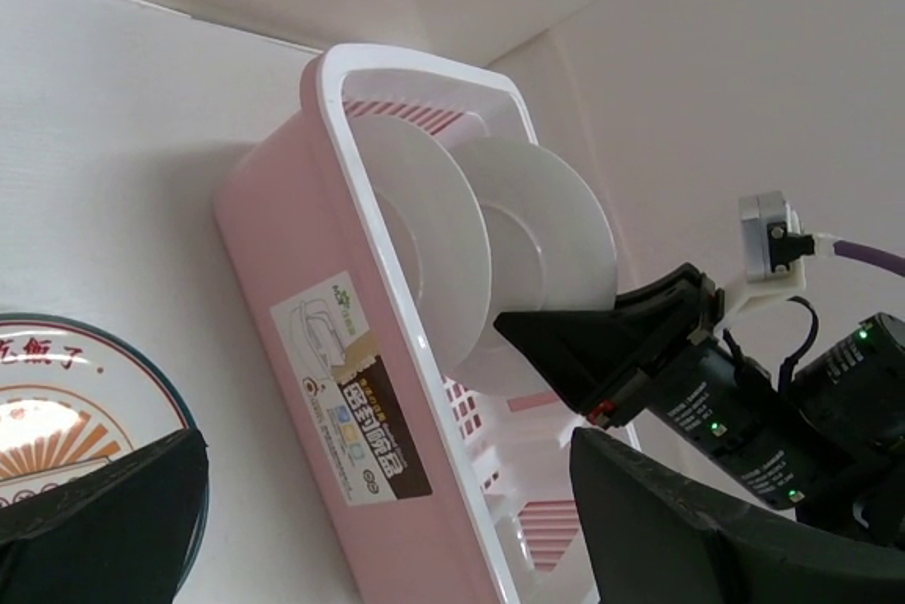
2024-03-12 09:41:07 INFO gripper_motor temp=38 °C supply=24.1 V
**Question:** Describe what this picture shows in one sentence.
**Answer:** A black robot gripper reaches towards white plates standing in a pink and white plastic dish rack, with a decorated plate lying on the pale surface at the left.

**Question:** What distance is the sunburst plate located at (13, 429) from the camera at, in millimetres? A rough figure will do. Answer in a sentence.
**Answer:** The depth is 307 millimeters.

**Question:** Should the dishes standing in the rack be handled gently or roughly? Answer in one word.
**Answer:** Gently

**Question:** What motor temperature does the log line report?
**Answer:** The log line reports a motor temperature of 38 °C.

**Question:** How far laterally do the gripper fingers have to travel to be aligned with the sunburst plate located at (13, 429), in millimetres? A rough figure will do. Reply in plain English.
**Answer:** For the sunburst plate located at (13, 429): 193 millimeters to the left.

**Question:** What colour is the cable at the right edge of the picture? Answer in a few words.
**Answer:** Dark purple.

